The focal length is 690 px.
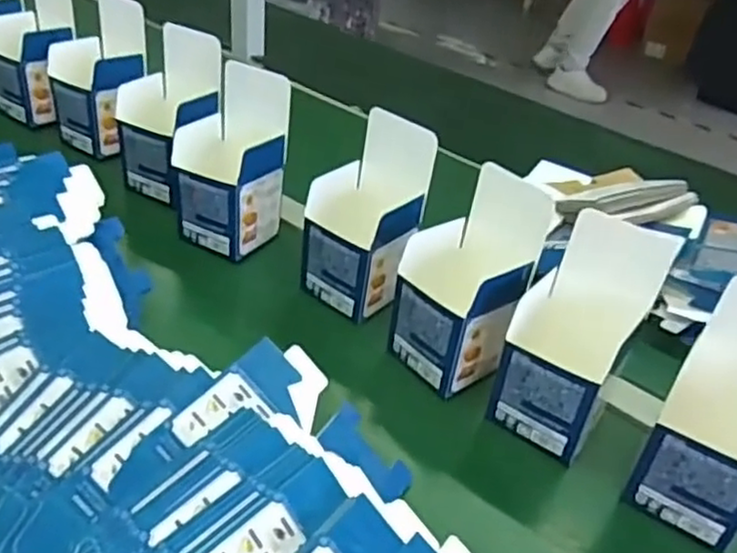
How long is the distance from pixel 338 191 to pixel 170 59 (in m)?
0.311

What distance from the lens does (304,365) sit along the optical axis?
0.536 metres

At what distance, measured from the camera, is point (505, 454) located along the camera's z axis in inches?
23.78

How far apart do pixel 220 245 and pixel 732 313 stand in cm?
49.3

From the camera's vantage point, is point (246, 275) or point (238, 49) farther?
point (238, 49)

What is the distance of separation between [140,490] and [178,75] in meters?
0.561

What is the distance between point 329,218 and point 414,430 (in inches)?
8.57

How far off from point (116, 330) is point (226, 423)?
119mm

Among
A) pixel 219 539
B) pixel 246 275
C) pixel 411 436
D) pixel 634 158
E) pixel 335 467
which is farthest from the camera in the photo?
pixel 634 158

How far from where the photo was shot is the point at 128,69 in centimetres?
88.0

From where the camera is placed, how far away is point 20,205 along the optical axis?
1.933 feet

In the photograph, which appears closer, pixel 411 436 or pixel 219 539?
pixel 219 539

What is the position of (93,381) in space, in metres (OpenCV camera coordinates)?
(-0.187, 0.072, 0.471)

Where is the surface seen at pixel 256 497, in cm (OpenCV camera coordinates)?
(-6.7, 13.2, 41.3)

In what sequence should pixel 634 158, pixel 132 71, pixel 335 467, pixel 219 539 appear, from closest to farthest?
pixel 219 539 → pixel 335 467 → pixel 132 71 → pixel 634 158

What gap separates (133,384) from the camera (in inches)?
18.58

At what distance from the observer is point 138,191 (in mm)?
841

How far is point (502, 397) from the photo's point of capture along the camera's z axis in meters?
0.582

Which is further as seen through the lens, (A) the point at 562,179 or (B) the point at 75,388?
(A) the point at 562,179

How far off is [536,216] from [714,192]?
61.1 cm

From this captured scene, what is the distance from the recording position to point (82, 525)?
0.392 metres

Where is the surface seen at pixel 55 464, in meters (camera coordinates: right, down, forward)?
(-0.189, 0.113, 0.416)

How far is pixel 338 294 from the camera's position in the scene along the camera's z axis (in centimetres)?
68.7
